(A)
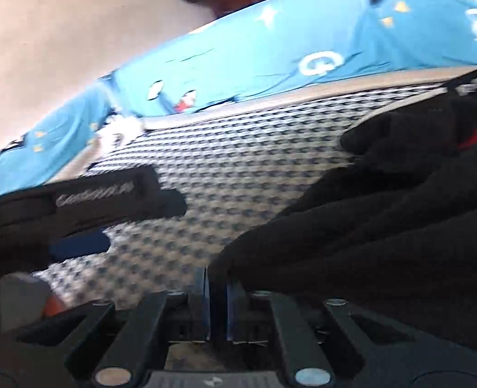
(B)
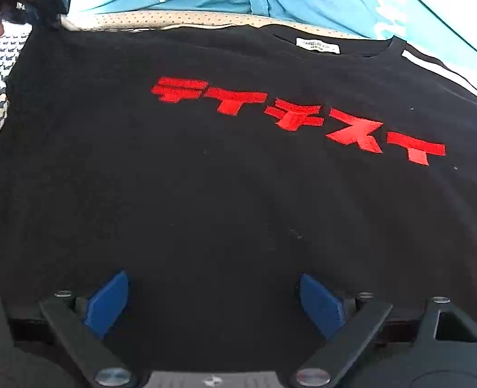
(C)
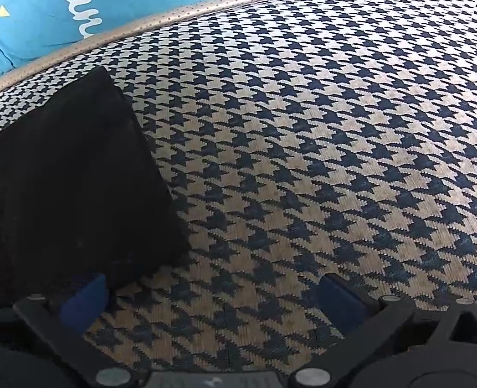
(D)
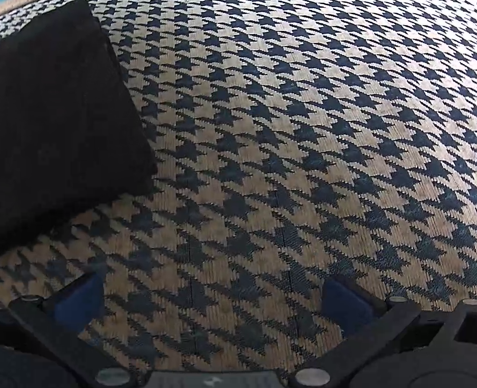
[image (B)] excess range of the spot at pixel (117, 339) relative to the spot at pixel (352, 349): 6.5 centimetres
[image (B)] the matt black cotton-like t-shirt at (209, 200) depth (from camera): 18.4 centimetres
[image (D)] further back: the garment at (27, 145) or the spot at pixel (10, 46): The spot at pixel (10, 46)
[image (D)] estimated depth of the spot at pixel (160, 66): 25.0 centimetres
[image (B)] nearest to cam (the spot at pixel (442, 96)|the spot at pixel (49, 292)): The spot at pixel (49, 292)
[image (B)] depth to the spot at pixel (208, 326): 13.8 centimetres
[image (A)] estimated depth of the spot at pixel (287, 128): 48.8 centimetres
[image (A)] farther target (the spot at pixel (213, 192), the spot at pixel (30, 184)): The spot at pixel (30, 184)
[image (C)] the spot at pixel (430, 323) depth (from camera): 7.5 centimetres
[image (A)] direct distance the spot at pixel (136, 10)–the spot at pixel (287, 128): 135.4 centimetres
